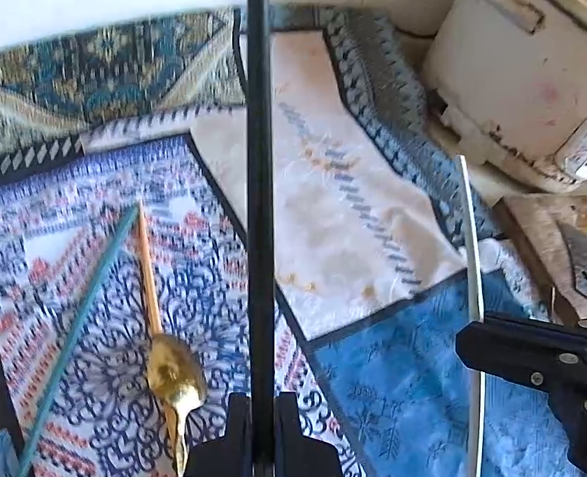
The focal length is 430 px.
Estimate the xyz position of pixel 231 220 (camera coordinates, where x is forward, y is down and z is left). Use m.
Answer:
(0.294, -0.013, 0.042)

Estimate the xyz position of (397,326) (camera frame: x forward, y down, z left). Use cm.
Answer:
(27.8, 5.7, -7.0)

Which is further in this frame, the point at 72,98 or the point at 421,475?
the point at 72,98

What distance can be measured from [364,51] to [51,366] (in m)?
0.401

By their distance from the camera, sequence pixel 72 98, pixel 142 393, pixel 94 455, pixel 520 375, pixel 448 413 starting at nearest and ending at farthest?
pixel 520 375 → pixel 94 455 → pixel 142 393 → pixel 448 413 → pixel 72 98

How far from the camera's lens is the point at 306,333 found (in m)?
0.256

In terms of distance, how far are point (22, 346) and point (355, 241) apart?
0.234 meters

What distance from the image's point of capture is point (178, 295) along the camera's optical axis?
25.1cm

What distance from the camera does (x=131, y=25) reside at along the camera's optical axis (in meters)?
0.318

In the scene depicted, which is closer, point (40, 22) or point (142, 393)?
point (142, 393)

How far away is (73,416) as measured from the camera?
0.191 m

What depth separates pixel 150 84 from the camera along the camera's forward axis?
35.7 centimetres

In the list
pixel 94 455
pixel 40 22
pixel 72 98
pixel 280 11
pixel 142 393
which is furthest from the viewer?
pixel 280 11

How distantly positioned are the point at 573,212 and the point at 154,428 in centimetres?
46.8

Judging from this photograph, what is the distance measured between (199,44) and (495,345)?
348 mm

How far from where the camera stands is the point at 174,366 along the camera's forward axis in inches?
8.69

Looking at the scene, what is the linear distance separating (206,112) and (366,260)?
178mm

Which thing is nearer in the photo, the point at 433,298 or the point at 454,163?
the point at 433,298

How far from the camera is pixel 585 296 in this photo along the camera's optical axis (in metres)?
0.335

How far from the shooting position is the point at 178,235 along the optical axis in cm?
27.7

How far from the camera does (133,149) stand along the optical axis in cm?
31.1

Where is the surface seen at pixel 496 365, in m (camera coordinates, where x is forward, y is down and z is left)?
(0.136, 0.043, -0.073)

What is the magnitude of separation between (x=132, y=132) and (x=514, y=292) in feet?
1.122
